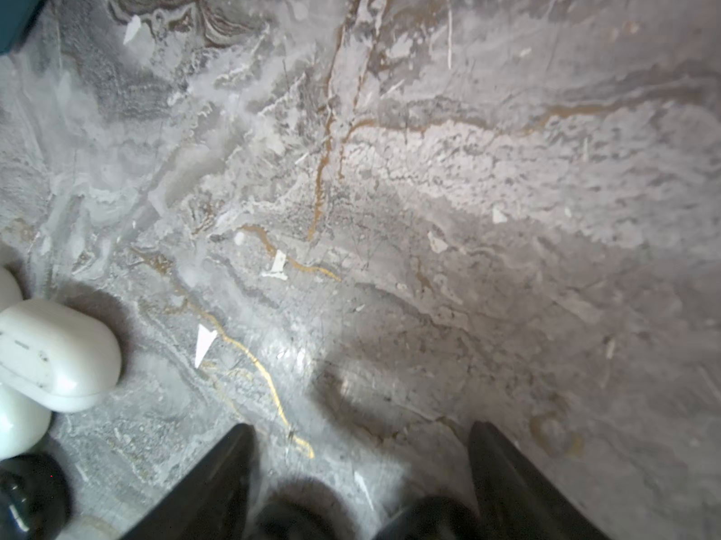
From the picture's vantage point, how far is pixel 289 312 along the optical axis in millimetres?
116

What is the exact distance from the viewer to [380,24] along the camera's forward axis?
98 millimetres

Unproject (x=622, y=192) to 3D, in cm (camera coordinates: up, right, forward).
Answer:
(2.0, 7.1, 8.0)

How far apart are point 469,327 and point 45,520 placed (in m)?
0.228

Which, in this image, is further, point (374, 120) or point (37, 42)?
point (37, 42)

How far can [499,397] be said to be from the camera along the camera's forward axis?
0.307 ft

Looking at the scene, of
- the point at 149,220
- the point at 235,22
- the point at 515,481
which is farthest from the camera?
the point at 149,220

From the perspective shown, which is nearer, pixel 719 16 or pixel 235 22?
pixel 719 16

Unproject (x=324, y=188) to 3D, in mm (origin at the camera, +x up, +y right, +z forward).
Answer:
(27, -13, 108)

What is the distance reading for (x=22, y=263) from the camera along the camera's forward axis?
0.556 ft

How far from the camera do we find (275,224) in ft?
0.379

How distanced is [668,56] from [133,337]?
21.3 centimetres

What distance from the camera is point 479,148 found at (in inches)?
3.57

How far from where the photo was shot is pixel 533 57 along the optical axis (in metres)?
0.085

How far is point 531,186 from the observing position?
8.7 centimetres

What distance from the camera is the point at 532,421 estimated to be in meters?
0.091

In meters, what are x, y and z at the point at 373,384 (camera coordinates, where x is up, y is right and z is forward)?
(-0.037, 0.004, 0.107)

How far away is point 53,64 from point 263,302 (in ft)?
0.533

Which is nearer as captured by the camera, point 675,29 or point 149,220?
point 675,29

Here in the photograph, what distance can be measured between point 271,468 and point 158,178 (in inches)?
4.86

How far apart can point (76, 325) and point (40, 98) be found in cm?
11.5

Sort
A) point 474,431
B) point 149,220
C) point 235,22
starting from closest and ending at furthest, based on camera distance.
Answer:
point 474,431 < point 235,22 < point 149,220

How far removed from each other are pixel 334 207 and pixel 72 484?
204 mm
